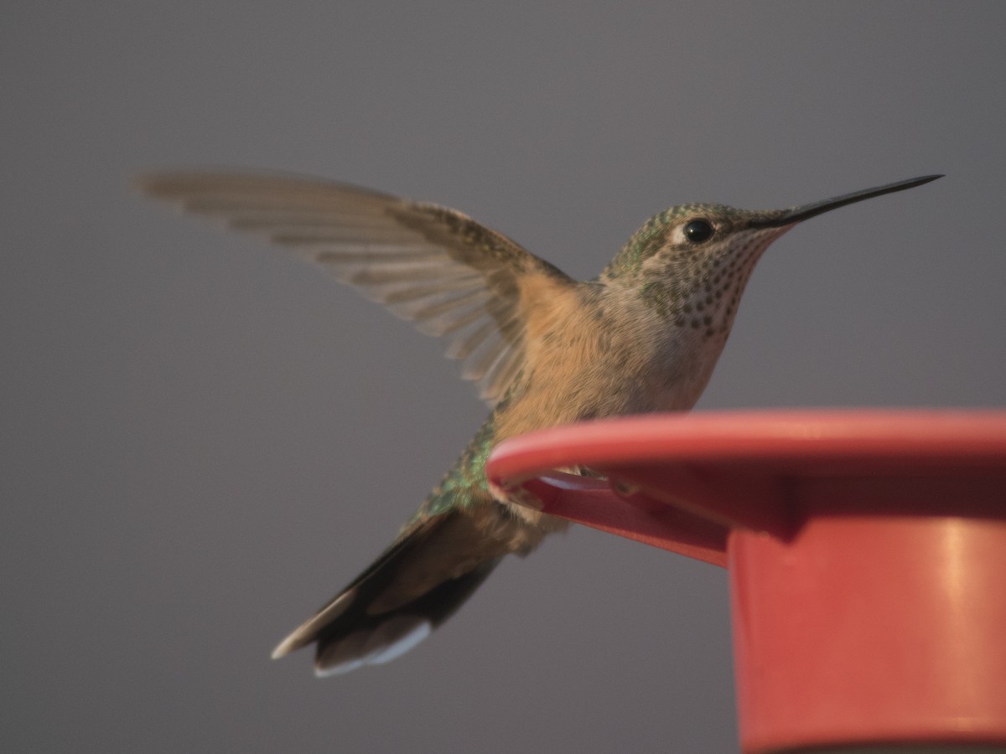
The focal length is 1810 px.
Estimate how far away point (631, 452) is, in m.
0.113
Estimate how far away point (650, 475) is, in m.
0.117
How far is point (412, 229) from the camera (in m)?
0.184
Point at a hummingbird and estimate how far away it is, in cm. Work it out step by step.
Position in the image: (507, 358)
Edges: (277, 648), (935, 178)
Apparent size = √((935 - 277)² + (648 - 178)²) = 809 px
Real size ≈ 8.1 cm
Distance from the camera = focal length × real size / apparent size = 1810 × 8.1 / 809 = 18.1 cm
